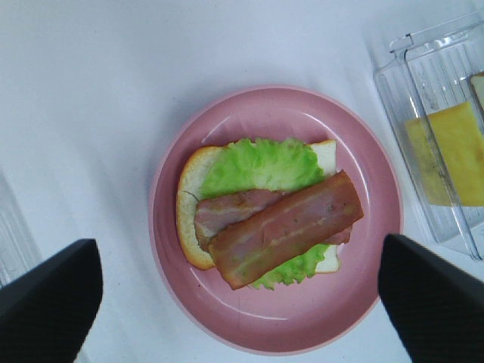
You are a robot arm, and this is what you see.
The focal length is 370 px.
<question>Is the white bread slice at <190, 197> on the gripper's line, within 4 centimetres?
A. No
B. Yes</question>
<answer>A</answer>
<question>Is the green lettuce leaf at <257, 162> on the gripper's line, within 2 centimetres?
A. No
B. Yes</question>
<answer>A</answer>
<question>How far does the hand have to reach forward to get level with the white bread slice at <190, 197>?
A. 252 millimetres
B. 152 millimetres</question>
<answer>B</answer>
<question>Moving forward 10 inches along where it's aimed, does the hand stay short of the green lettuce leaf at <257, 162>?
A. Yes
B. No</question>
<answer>B</answer>
